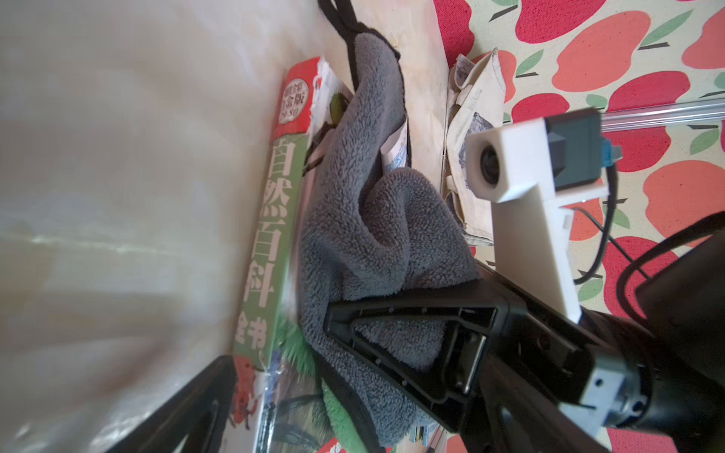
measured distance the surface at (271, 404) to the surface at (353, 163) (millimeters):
103
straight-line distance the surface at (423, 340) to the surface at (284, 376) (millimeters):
66
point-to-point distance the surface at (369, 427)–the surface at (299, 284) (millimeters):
77
